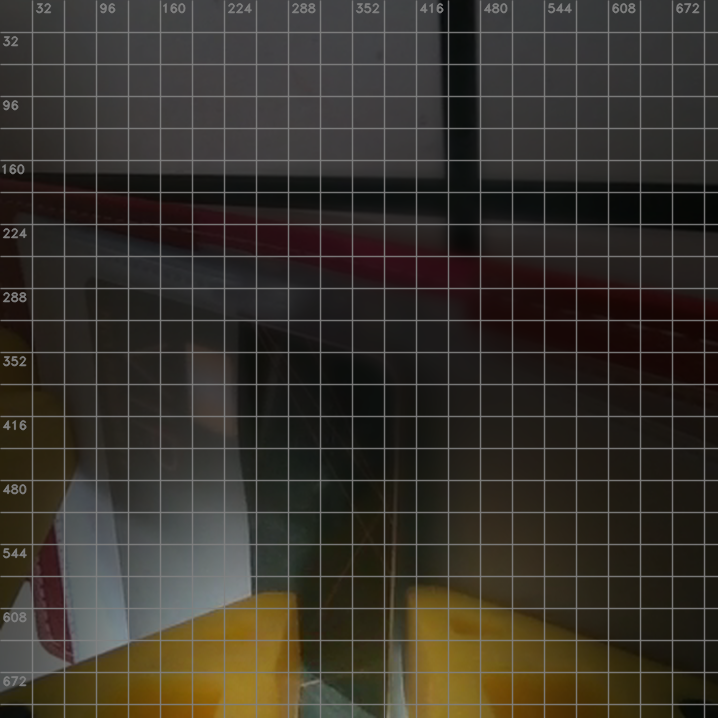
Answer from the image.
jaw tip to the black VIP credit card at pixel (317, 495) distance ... 18 millimetres
